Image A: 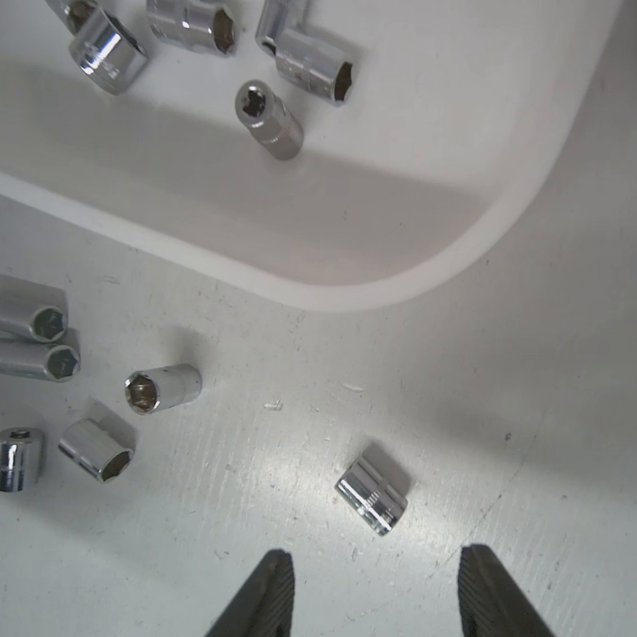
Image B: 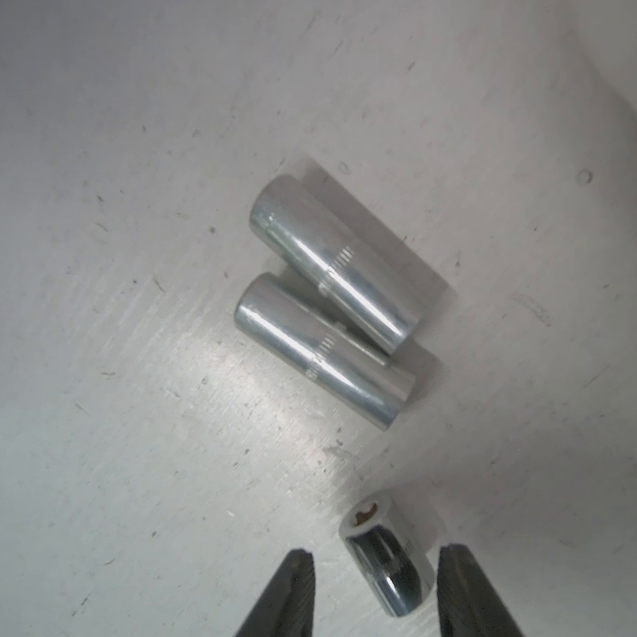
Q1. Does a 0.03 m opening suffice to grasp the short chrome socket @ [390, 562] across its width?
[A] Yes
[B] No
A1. [A]

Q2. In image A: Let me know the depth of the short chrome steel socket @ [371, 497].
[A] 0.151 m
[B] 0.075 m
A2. [A]

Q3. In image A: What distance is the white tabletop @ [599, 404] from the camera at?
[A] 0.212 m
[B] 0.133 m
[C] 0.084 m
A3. [B]

